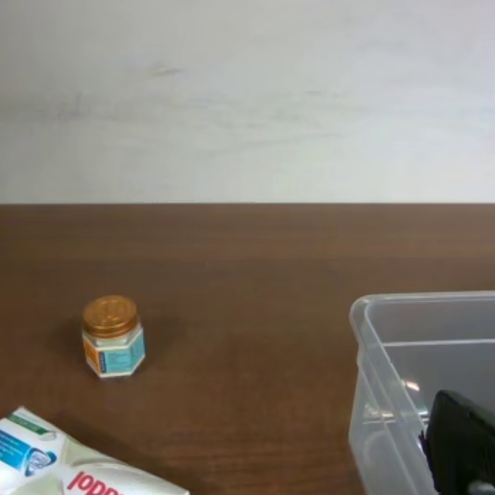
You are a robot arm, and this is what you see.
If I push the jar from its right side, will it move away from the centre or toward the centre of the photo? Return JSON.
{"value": "away from the centre"}

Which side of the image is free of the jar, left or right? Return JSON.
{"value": "right"}

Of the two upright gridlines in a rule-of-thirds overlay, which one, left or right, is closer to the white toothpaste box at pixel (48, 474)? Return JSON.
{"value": "left"}

